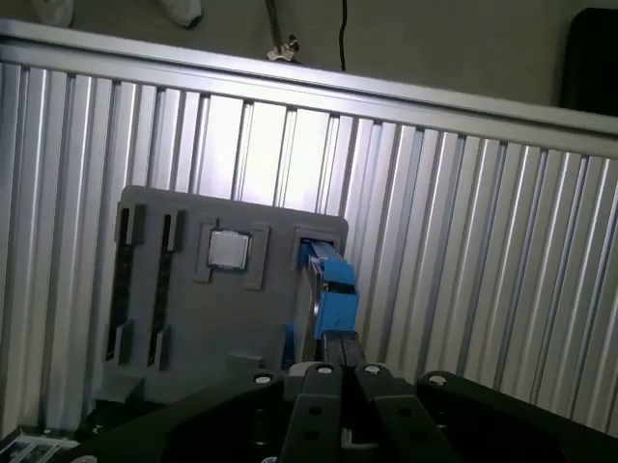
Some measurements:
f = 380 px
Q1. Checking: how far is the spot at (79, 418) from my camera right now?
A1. 0.366 m

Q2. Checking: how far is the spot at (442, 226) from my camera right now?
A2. 0.362 m

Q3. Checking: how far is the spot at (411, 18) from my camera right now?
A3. 1.100 m

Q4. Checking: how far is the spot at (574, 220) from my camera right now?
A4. 0.365 m

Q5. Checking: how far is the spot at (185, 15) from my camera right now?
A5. 1.084 m

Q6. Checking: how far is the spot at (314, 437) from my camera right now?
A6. 0.083 m

